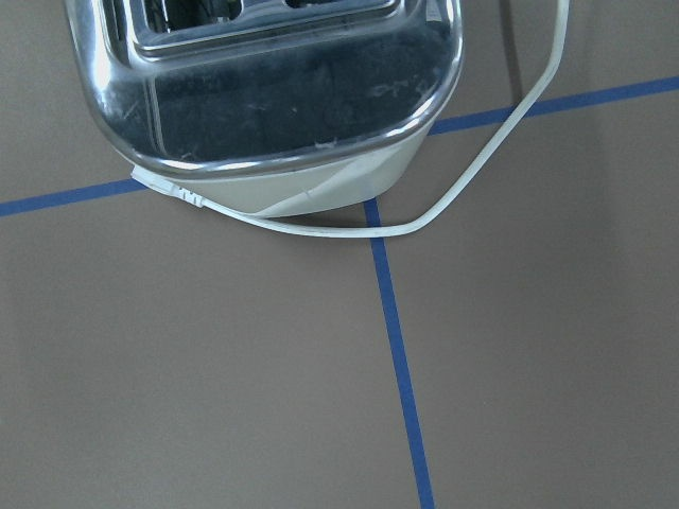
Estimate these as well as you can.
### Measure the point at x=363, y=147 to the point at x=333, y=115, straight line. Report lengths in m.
0.017 m

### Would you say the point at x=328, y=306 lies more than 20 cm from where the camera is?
yes

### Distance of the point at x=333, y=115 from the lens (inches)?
7.3 in

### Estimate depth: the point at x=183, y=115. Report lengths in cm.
18.6 cm

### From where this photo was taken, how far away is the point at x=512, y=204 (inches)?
14.4 in

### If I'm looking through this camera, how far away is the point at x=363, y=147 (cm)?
18.9 cm

